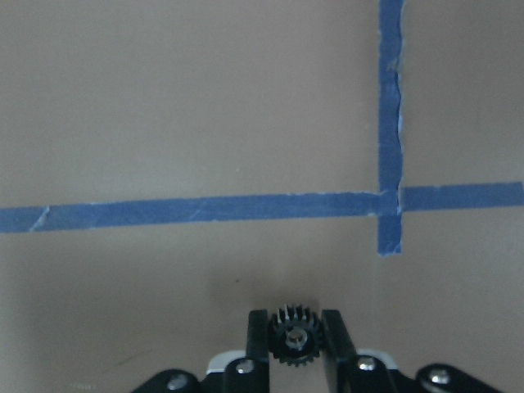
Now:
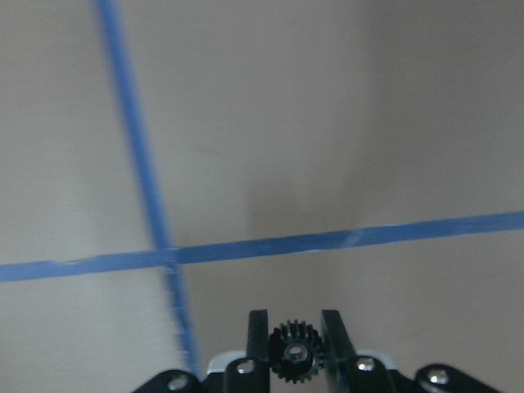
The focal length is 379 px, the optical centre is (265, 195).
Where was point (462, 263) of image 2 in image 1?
[117, 289]
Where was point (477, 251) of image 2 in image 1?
[135, 275]
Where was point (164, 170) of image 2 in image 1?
out of view
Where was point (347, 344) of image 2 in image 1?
on the gripper
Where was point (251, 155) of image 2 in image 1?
out of view
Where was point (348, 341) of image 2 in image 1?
on the gripper
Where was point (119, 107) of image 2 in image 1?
out of view
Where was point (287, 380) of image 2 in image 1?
moved
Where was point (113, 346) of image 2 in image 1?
out of view
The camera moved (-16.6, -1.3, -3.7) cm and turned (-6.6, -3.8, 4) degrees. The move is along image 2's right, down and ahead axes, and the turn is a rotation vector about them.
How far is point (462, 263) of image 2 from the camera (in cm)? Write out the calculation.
In image 1: (117, 289)
Lens distortion: small
Without the rotation = (117, 289) rotated by (6.6, 3.8, -4) degrees = (153, 251)
Parallax in x = 153 - 462 = -309 px
Pixels from centre = 153 - 265 = -112 px
Depth = (focal length * move right - pixels from centre * move ahead) / parallax = (379 * (-16.6) - (-112) * (-3.7)) / (-309) = (-6291.4 - 414.4) / (-309) = -6705.8 / (-309) = 21.7 cm
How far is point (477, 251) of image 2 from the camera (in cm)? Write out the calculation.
In image 1: (135, 275)
Lens distortion: small
Without the rotation = (135, 275) rotated by (6.6, 3.8, -4) degrees = (169, 237)
Parallax in x = 169 - 477 = -308 px
Pixels from centre = 169 - 265 = -96 px
Depth = (focal length * move right - pixels from centre * move ahead) / parallax = (379 * (-16.6) - (-96) * (-3.7)) / (-308) = (-6291.4 - 355.2) / (-308) = -6646.6 / (-308) = 21.6 cm
